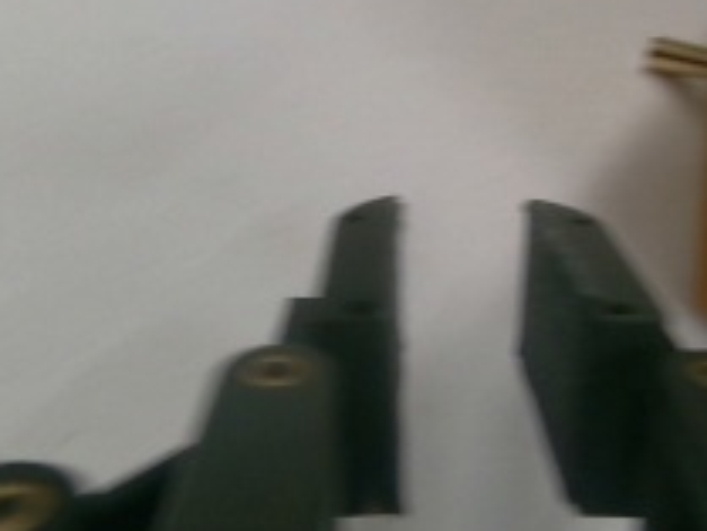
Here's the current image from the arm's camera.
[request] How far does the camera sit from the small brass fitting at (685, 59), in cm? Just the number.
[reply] 17.3
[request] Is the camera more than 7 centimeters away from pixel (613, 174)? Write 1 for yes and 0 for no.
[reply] 1
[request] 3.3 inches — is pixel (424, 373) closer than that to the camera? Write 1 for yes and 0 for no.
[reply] 0
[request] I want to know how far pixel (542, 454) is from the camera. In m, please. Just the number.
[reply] 0.127
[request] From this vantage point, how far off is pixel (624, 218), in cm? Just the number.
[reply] 15.3
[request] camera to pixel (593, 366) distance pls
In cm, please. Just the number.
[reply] 7.9
